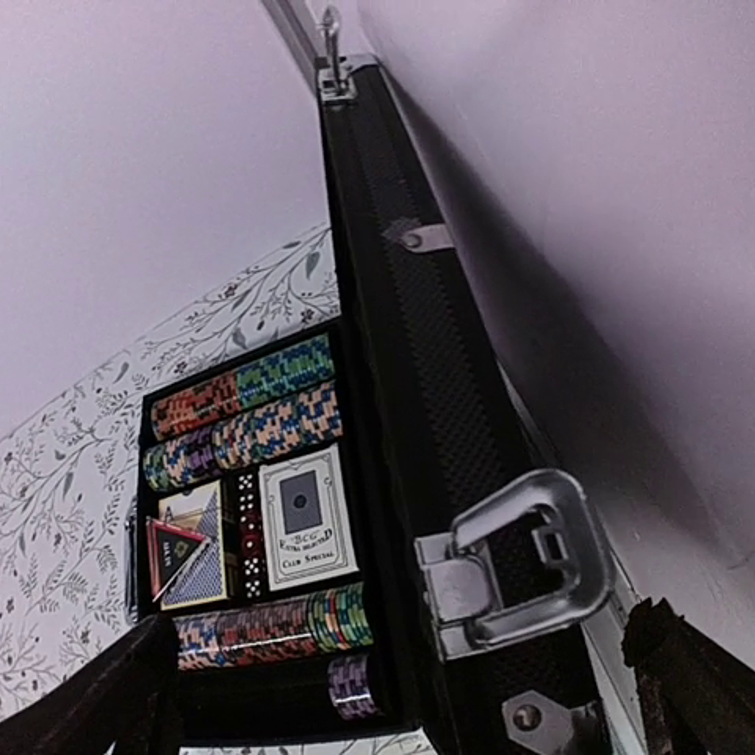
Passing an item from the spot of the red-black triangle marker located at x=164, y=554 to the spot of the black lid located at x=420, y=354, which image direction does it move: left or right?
right
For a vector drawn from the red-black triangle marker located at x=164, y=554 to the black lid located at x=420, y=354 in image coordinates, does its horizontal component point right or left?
right
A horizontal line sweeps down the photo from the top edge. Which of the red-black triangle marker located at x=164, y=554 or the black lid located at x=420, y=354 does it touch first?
the black lid
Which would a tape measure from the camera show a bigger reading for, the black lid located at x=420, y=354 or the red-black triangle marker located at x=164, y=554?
the red-black triangle marker
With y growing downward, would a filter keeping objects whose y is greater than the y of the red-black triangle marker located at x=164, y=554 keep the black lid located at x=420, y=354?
no
